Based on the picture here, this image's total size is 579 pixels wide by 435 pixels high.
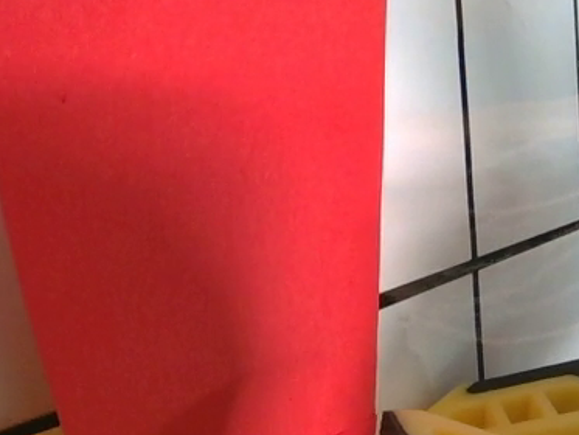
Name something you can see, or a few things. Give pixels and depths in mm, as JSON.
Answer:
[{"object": "red paper", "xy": [199, 226], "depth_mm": 94}]

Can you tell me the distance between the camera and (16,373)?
85mm

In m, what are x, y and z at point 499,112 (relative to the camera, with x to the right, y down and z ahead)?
(0.067, -0.034, 0.200)

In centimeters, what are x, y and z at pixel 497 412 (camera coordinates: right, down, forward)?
(5.0, 4.7, 15.2)

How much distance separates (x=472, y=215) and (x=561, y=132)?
0.079 metres

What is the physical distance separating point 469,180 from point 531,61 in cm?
6.4

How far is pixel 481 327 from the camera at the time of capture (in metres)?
0.190

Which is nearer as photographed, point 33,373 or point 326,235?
point 33,373

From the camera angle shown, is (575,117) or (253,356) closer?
(253,356)

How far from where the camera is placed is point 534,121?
0.221m

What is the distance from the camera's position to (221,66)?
9.8 cm

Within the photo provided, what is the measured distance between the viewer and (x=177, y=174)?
90mm

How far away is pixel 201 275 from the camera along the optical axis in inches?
3.70

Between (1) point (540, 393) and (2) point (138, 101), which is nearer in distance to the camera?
(2) point (138, 101)

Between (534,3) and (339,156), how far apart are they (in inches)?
5.34

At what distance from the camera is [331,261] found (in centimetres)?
12.6

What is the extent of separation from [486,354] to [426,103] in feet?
0.267

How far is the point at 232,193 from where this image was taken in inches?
3.93
